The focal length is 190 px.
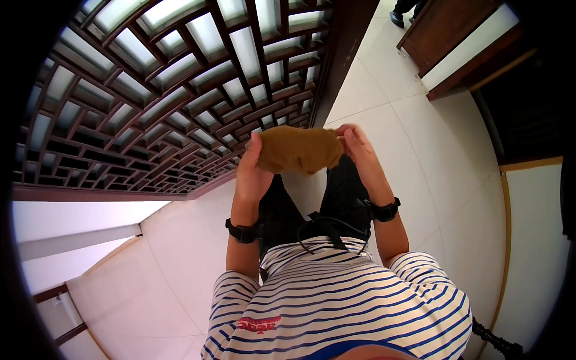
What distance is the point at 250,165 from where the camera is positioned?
0.25m

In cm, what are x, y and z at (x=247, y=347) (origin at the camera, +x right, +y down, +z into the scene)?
(-5.7, 18.9, 16.1)

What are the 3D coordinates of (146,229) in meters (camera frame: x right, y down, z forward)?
(-0.876, 0.214, 0.822)

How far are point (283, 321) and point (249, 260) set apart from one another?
0.17m

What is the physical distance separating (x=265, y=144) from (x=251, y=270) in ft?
0.83

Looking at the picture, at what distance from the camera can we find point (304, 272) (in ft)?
1.08

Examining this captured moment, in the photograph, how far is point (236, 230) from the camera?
1.044 ft

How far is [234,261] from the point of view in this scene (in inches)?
13.21

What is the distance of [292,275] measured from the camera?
12.70 inches

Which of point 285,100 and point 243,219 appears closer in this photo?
point 243,219

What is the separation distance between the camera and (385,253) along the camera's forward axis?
0.36 metres

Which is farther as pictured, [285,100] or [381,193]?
[285,100]

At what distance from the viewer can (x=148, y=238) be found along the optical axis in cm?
81.7

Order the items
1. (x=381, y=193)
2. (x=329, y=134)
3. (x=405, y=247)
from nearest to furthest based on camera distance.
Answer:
(x=329, y=134)
(x=381, y=193)
(x=405, y=247)

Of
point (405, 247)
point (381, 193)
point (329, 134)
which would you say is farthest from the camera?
point (405, 247)

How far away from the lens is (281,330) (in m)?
0.19

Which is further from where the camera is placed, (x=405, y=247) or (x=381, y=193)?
(x=405, y=247)

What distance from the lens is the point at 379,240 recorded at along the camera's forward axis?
1.210 ft

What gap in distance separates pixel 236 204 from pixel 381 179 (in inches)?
9.86

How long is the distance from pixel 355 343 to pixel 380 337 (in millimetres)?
28

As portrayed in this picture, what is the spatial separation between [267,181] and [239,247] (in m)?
0.14

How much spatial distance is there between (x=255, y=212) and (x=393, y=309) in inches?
10.65

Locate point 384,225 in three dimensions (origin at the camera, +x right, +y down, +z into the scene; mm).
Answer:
(187, 67, 344)
